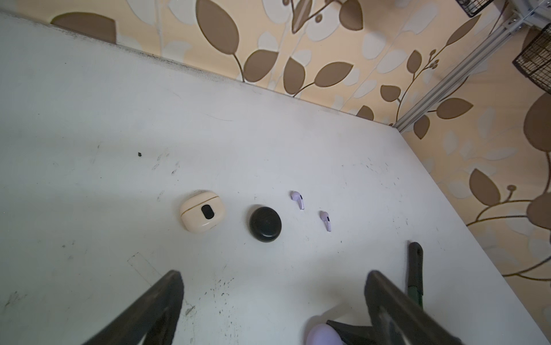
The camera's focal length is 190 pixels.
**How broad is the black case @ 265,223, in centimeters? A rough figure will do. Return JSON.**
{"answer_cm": 5}

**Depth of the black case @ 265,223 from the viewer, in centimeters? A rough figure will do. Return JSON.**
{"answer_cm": 28}

